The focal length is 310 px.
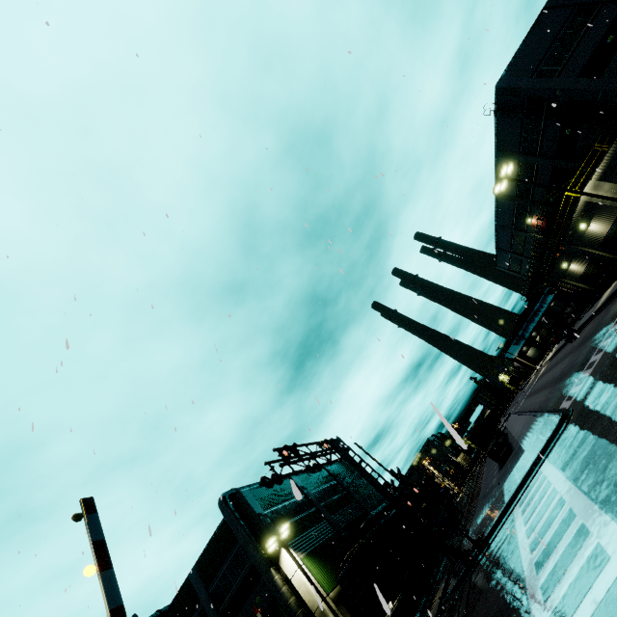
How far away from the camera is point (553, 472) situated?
11875 millimetres

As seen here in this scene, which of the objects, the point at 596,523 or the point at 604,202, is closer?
the point at 596,523

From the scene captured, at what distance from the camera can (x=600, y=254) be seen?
87.0 ft

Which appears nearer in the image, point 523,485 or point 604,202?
point 523,485

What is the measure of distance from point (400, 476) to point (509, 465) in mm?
15185

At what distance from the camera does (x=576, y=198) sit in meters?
33.5

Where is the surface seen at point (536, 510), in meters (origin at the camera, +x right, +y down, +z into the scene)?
(8.22, 7.28, 11.12)

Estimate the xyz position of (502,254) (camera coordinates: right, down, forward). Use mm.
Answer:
(34357, -9463, 54562)

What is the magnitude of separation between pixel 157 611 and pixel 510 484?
110ft

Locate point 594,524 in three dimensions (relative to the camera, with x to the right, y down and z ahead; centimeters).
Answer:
(621, 471, 671)

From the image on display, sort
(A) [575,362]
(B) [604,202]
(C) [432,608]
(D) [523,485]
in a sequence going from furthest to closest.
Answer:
(A) [575,362] > (B) [604,202] > (C) [432,608] > (D) [523,485]

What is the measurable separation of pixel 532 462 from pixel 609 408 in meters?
6.21

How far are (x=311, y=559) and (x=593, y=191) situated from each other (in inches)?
1357

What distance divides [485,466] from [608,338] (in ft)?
133

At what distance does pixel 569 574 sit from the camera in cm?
647

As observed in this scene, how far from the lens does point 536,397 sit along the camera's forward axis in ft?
122

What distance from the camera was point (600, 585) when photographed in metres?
5.31

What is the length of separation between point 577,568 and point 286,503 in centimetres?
2801

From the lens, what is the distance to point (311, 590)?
2205 centimetres

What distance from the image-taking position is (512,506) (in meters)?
14.6

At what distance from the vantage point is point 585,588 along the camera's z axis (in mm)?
5648

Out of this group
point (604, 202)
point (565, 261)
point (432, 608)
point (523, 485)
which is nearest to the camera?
point (523, 485)

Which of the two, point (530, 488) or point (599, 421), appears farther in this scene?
point (530, 488)
